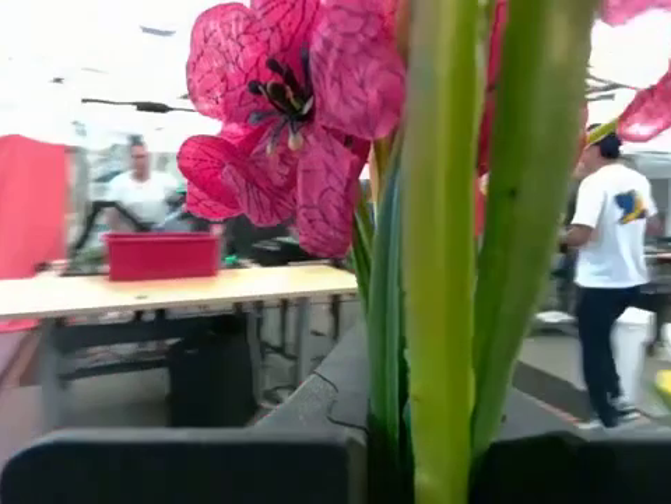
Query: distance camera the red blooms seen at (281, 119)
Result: It's roughly 0.09 m from the lens.
